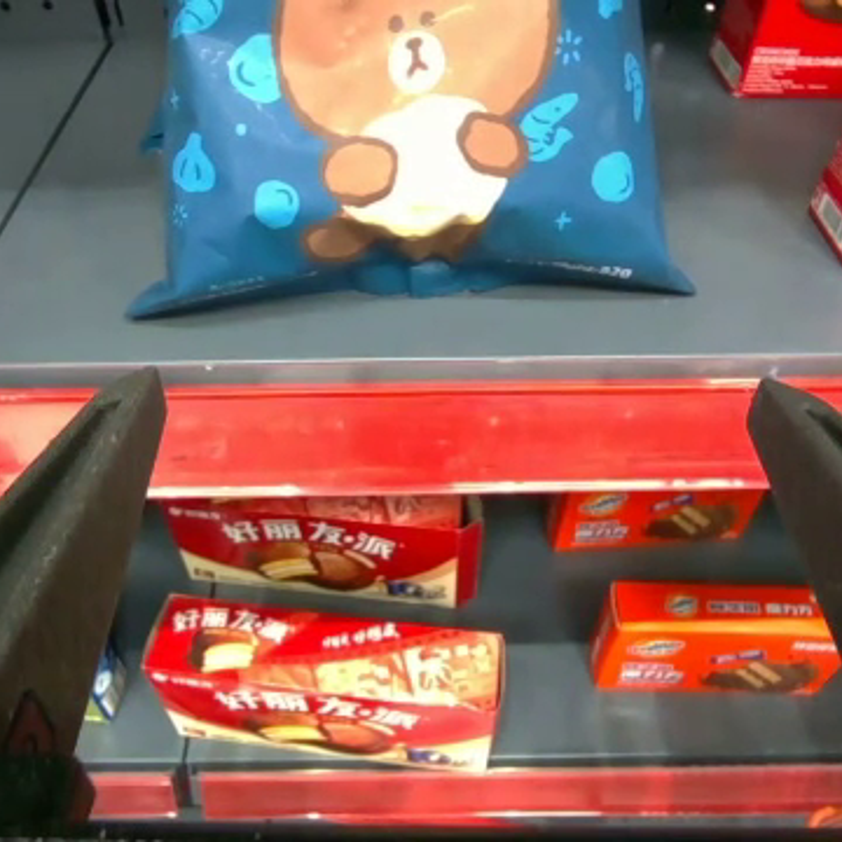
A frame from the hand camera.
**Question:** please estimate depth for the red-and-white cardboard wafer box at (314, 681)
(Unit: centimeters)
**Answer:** I'd say 50.0 cm.

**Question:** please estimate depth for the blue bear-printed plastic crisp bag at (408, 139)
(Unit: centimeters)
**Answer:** I'd say 23.4 cm.

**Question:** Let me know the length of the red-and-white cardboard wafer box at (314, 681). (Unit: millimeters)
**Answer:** close to 237 mm

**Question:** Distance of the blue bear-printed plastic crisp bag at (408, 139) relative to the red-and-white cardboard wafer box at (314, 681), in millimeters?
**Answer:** Around 375 mm, point to point.

